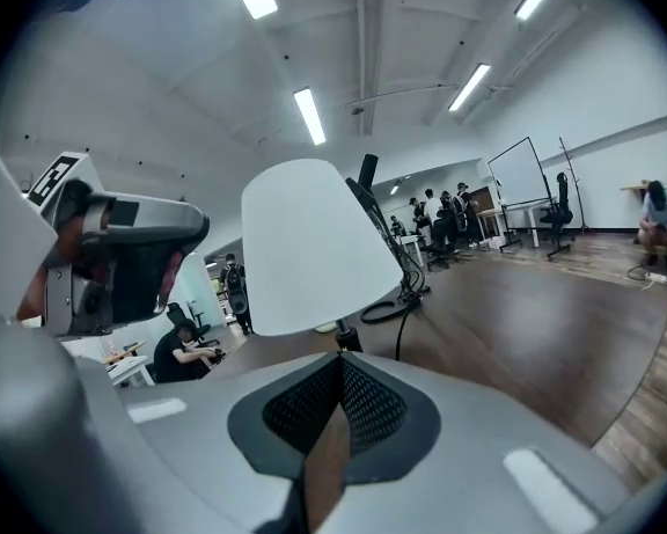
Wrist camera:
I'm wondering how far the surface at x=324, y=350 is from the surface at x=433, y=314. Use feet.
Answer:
1.0ft
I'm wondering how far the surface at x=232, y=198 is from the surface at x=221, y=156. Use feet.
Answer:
3.4ft
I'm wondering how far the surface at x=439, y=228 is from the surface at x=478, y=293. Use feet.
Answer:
10.3ft
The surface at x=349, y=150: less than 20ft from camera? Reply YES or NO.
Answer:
YES
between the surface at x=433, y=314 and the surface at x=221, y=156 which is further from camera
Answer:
the surface at x=221, y=156
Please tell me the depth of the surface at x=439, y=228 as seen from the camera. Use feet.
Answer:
9.8ft
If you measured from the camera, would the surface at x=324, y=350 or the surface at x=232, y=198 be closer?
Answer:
the surface at x=324, y=350
